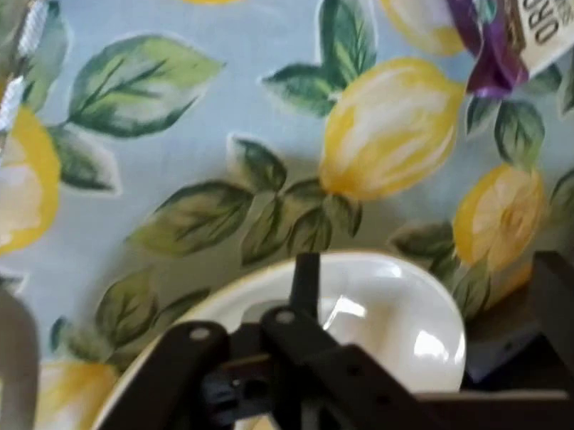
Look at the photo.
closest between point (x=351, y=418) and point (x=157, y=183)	point (x=351, y=418)
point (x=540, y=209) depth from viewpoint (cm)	33.0
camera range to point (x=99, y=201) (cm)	21.6
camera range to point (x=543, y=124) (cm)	29.7
